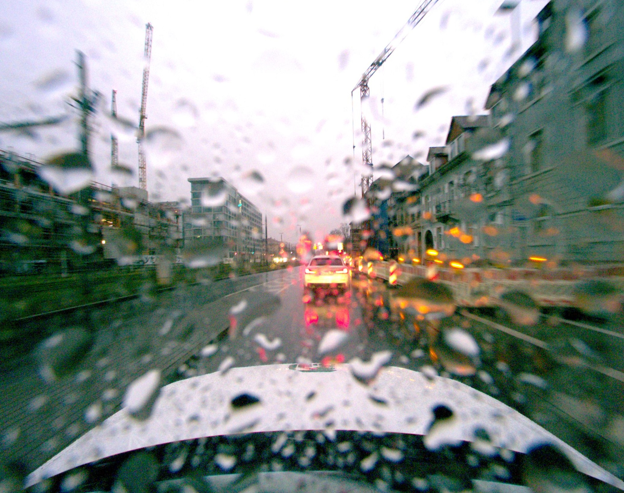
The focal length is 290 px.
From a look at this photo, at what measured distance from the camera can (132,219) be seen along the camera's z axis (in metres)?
69.6

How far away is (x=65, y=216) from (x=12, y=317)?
60.8 meters

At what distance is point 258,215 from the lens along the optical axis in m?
33.6

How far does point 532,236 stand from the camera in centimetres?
1555

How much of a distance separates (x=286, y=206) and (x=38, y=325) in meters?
28.0

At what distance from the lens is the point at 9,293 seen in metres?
14.2

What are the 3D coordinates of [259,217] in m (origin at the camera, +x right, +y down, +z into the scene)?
(-6.16, -3.28, 33.46)

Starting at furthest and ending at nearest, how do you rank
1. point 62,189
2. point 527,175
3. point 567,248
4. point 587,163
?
1. point 62,189
2. point 527,175
3. point 567,248
4. point 587,163

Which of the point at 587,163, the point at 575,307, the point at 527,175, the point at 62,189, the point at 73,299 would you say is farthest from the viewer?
the point at 62,189

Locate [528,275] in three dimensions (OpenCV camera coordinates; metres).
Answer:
(5.46, 0.72, 7.44)

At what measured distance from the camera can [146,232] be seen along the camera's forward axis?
74.7 metres

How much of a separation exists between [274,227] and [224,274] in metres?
12.8

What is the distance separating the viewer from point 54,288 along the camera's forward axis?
1623cm

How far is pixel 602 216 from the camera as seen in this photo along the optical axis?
12243 millimetres

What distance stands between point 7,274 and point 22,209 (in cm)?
2713

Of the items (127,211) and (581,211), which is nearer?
(581,211)

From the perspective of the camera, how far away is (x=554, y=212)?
14087 mm

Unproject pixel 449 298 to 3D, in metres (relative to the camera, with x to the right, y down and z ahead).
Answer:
(3.82, 1.42, 8.13)

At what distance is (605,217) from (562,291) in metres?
15.0

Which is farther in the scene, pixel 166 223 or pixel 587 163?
pixel 166 223

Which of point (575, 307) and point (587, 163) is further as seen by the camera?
point (587, 163)

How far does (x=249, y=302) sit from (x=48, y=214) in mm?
58146

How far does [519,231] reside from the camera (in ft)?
53.6
